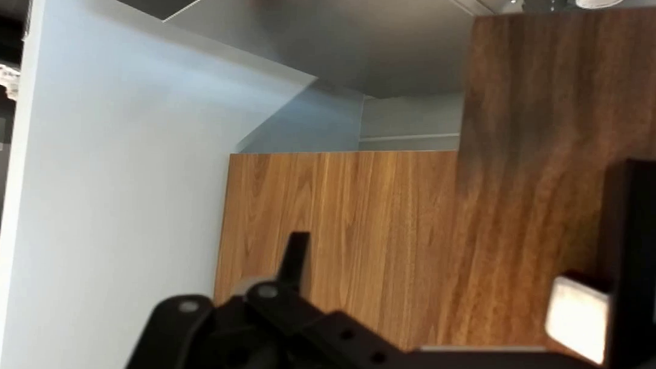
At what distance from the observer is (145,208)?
0.76m

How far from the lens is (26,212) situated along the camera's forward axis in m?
0.66

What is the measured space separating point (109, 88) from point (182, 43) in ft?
0.49

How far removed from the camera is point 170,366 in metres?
0.09

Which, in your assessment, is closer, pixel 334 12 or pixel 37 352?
pixel 334 12

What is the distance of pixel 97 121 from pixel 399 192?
0.50 meters

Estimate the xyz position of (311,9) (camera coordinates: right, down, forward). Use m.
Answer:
(-0.021, -0.220, 0.567)

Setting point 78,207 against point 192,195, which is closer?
point 78,207

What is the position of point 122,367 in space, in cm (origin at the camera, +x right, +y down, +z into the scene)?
(-34.6, 30.9, 75.2)

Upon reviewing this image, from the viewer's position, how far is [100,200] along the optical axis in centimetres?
72.2

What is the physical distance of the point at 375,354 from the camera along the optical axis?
0.08 m

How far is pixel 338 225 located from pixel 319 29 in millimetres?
275

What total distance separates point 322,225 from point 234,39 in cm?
32.3

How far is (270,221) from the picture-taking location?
2.356ft

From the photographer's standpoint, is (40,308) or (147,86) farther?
(147,86)

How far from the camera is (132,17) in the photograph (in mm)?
736

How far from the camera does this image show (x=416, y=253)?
495 mm

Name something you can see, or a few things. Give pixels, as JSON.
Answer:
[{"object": "black bar handle", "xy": [645, 219]}]
